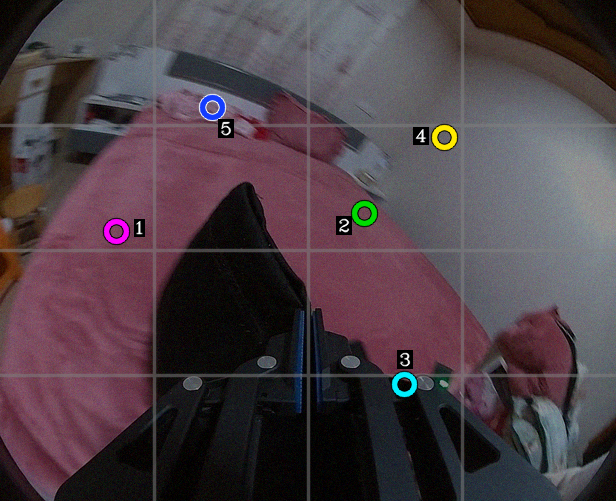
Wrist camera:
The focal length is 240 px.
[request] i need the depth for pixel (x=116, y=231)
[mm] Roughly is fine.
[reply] 338
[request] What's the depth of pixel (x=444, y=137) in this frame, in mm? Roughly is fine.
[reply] 1815
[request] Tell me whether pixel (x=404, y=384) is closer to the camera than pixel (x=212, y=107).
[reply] Yes
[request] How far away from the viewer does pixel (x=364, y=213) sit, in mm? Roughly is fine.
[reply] 1259
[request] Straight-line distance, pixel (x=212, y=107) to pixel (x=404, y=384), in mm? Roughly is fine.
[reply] 1594
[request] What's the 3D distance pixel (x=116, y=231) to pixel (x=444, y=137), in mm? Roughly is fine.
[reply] 2501
